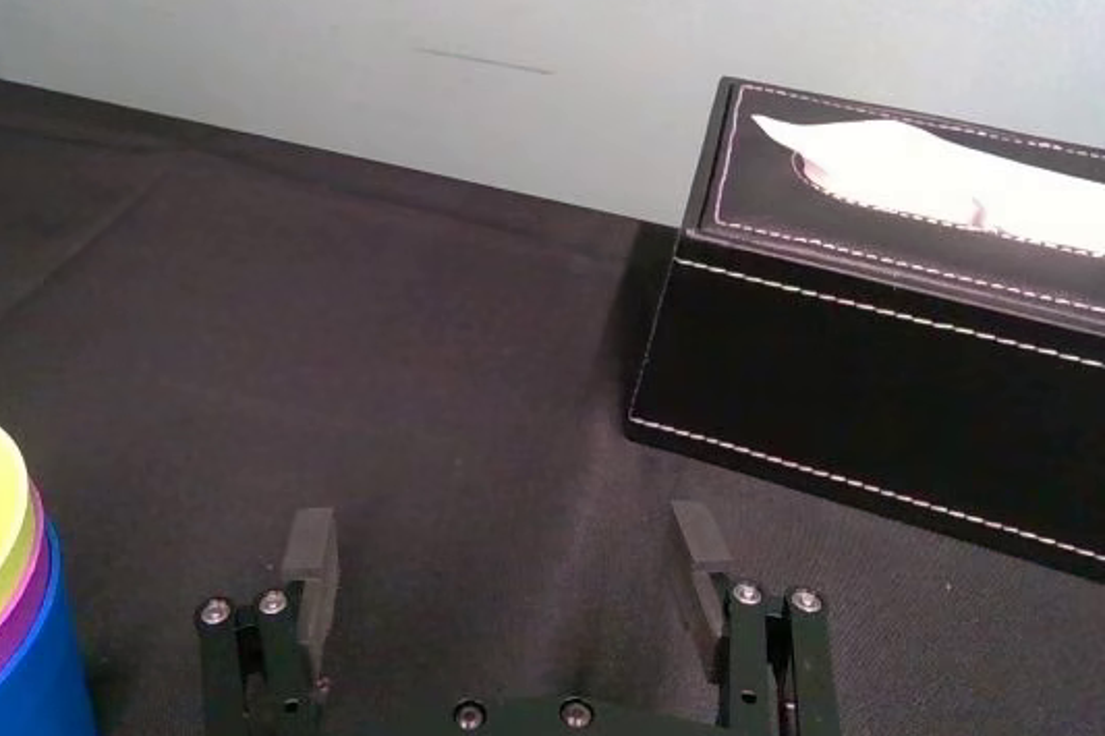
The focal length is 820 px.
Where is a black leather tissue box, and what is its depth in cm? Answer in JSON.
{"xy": [877, 338], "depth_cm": 24.4}
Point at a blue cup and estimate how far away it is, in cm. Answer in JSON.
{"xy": [34, 712], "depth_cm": 16.2}
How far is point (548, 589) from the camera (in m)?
0.257
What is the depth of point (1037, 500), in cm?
25.8
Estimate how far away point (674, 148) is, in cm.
67.0
